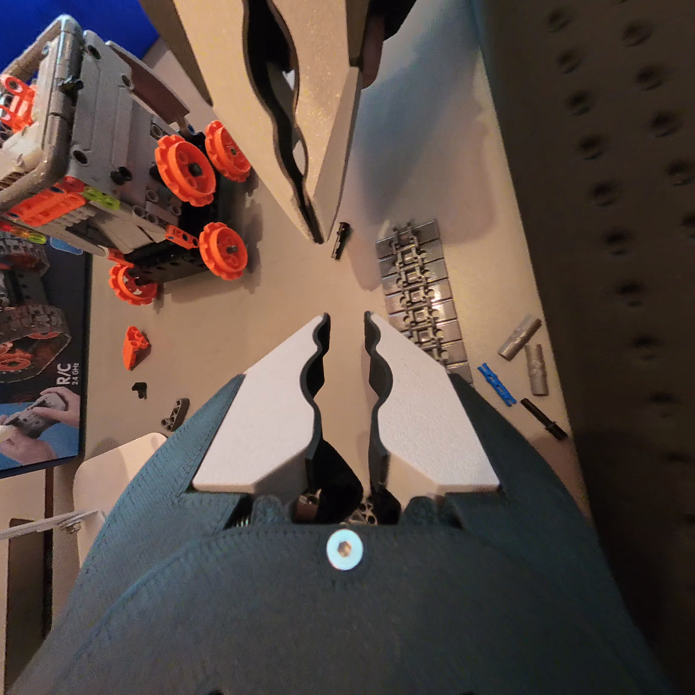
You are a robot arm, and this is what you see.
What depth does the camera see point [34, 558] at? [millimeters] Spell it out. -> three hundred thirty-nine millimetres
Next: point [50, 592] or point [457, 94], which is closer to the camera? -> point [457, 94]
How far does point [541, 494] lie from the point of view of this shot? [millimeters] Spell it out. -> sixty-one millimetres
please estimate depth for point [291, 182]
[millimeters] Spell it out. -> one hundred twenty-four millimetres
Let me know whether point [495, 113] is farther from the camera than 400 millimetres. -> nope
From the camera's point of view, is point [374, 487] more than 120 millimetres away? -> yep
